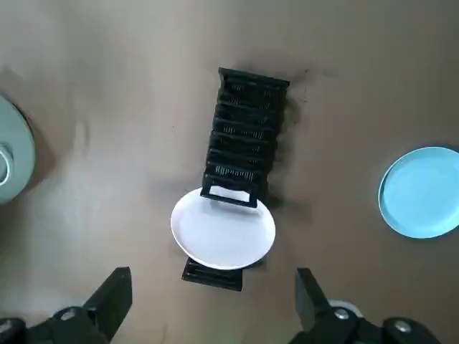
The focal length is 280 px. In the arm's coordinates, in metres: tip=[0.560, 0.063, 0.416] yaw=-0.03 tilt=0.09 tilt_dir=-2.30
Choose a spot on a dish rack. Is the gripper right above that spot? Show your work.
Dish rack: at (244, 137)
Where the gripper would land: (237, 165)
Gap right in the picture ≈ 0.012 m
Gap up in the picture ≈ 0.054 m
Picture right, in the arm's axes = (cos(yaw), sin(yaw)) = (cos(-0.03), sin(-0.03)) = (1.000, -0.030)
Picture up, in the arm's axes = (-sin(yaw), cos(yaw)) = (0.030, 1.000)
Move = gap right × picture right + gap up × picture up = 0.012 × (1.000, -0.030) + 0.054 × (0.030, 1.000) = (0.014, 0.054) m
Goal = tip + move = (0.560, 0.063) + (0.014, 0.054) = (0.574, 0.117) m
Distance to move = √(0.014² + 0.054²) = 0.056 m
Lined up (within 0.02 m)? 0.056 ≥ 0.02, so no
